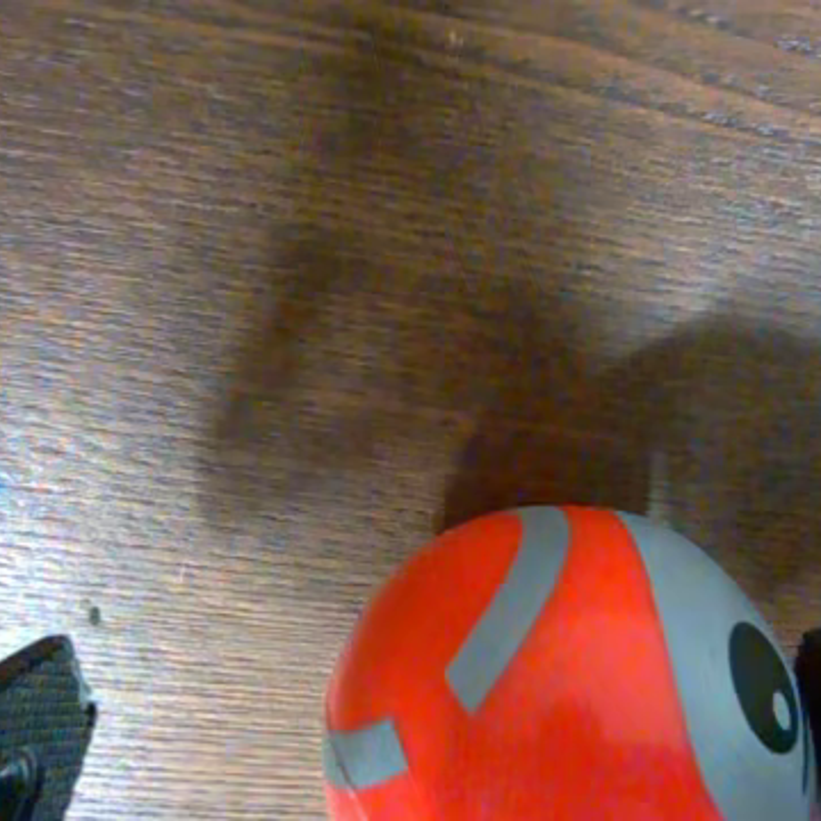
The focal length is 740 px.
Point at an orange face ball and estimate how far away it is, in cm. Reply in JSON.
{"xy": [564, 685], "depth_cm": 7.5}
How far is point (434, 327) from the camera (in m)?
0.10
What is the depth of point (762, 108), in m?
0.10
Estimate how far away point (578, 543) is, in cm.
8.7
